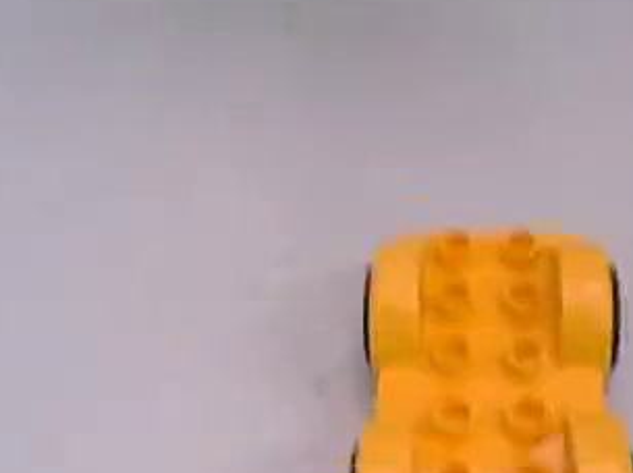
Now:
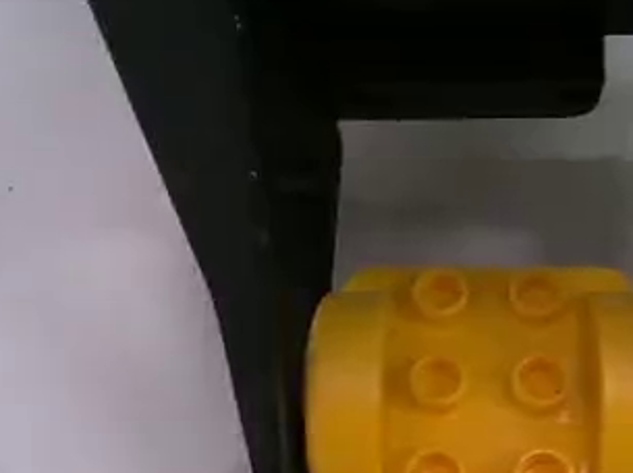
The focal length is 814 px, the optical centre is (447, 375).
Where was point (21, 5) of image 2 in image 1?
[135, 86]
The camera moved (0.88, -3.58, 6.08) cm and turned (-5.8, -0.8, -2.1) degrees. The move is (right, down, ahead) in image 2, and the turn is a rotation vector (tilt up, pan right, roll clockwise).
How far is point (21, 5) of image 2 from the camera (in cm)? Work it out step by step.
Same point in image 1: (135, 86)
Lens distortion: small
Without the rotation = (135, 86) rotated by (5.8, 0.8, 2.1) degrees = (148, -20)
Shift in x = 148 - 21 = 127 px
Pixels from centre = 148 - 447 = -299 px
Depth = (focal length × move right - pixels from centre × move ahead) / shift = (814 × 0.88 - (-299) × 6.08) / 127 = (716.32 - (-1817.92)) / 127 = 2534.24 / 127 = 20.0 cm
